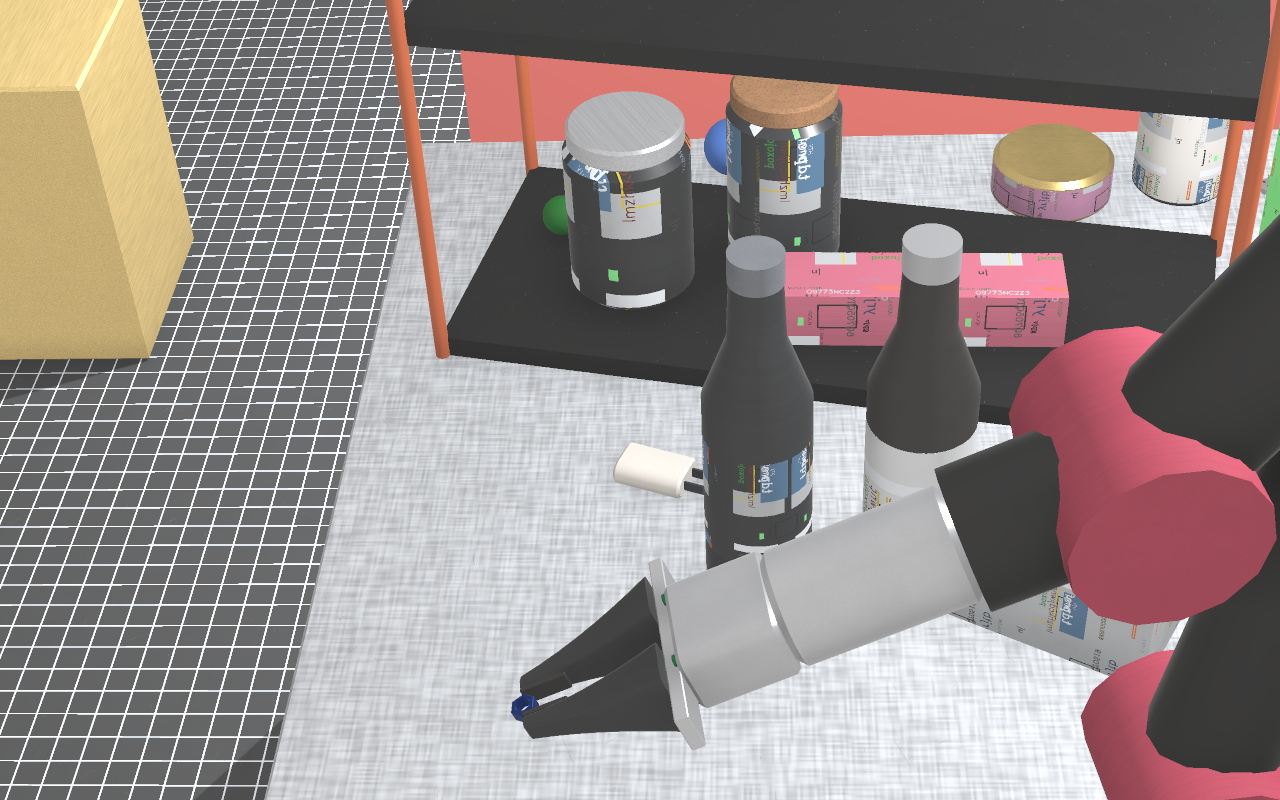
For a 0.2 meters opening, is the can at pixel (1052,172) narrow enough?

Yep

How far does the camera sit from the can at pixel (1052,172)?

1.37 meters

